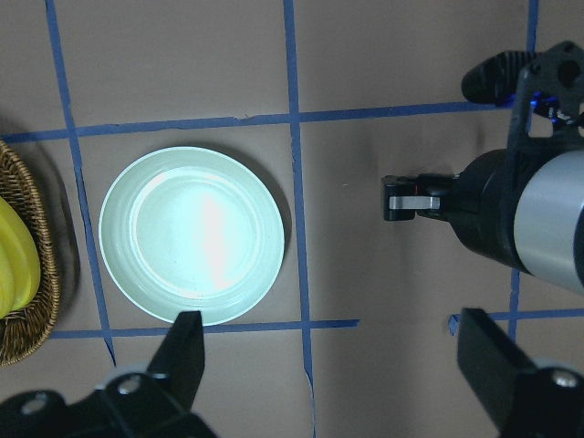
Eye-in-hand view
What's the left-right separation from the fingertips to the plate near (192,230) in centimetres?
Left by 13.6 cm.
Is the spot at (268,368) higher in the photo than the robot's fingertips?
No.
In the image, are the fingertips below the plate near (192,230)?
Yes.
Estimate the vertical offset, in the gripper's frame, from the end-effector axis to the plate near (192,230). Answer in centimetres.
Down by 3.9 cm.
